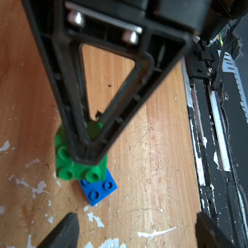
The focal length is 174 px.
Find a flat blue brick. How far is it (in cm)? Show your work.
Pixel: (99, 190)
Edges: (84, 194), (113, 179)
Size in the image = √((113 - 84)² + (194 - 179)²) = 33 px
Actual size ≈ 3.3 cm
Depth = focal length × actual size / size in the image = 174 × 3.3 / 33 = 17.4 cm
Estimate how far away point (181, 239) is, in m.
0.209
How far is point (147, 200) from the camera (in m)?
0.211
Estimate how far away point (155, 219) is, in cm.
20.7
